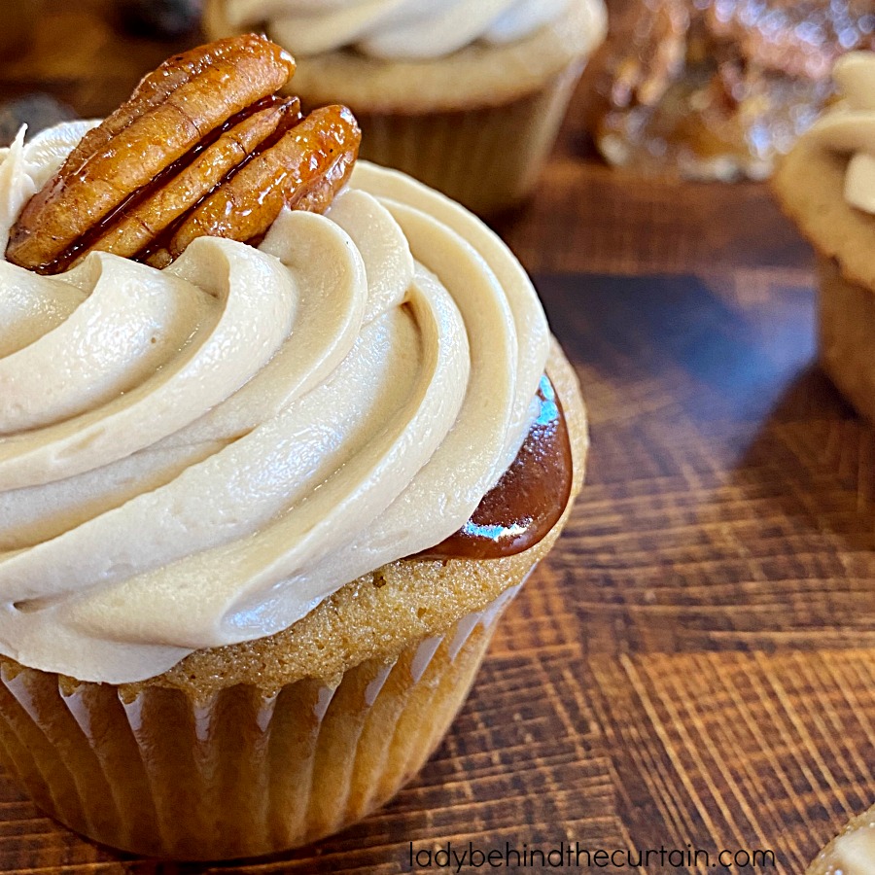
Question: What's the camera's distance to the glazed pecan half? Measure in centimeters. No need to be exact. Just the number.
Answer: 17

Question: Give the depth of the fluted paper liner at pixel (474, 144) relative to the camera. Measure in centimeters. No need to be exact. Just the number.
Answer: 29

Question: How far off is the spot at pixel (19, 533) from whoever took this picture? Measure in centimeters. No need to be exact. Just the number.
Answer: 16

